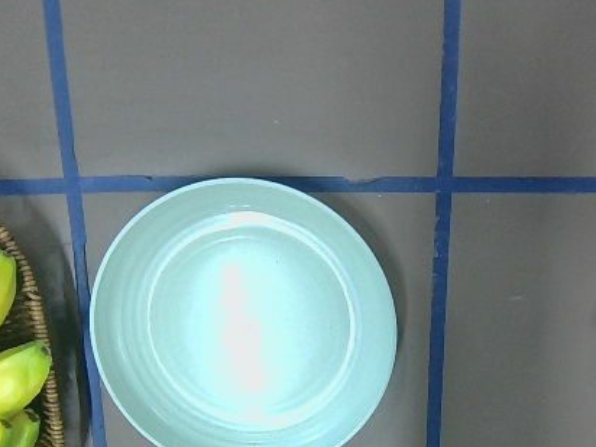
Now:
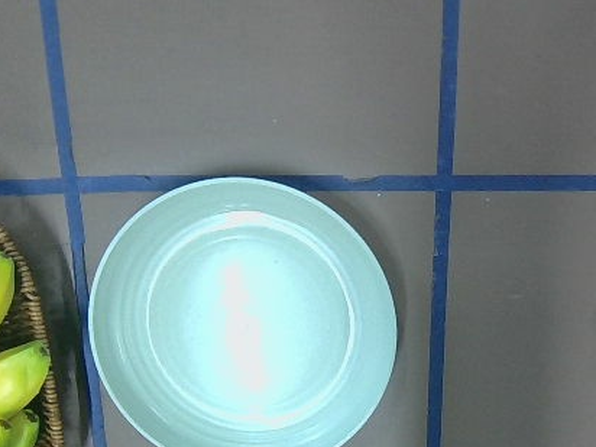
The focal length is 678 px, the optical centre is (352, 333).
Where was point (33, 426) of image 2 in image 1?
[34, 425]
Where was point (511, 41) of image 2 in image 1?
[511, 44]
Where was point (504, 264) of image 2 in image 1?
[503, 265]
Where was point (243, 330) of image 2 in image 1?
[244, 330]
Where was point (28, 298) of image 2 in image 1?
[29, 298]
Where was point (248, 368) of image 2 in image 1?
[248, 368]
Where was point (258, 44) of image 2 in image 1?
[260, 46]
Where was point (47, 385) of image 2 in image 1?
[47, 385]
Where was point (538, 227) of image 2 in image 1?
[538, 229]
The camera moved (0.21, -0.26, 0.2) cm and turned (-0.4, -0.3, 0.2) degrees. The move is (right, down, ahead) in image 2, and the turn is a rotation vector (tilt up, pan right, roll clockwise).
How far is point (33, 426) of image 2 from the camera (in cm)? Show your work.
Same point in image 1: (34, 425)
Lens distortion: small
Corrected for the turn = (34, 425) rotated by (0.4, 0.3, -0.2) degrees = (39, 421)
Shift in x = 39 - 33 = 6 px, too small to triangulate
Estimated depth: about 43.4 cm
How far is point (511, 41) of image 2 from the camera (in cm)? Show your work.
Same point in image 1: (511, 44)
Lens distortion: small
Corrected for the turn = (511, 44) rotated by (0.4, 0.3, -0.2) degrees = (514, 37)
Shift in y = 37 - 41 = -4 px, too small to triangulate
Estimated depth: about 40.0 cm
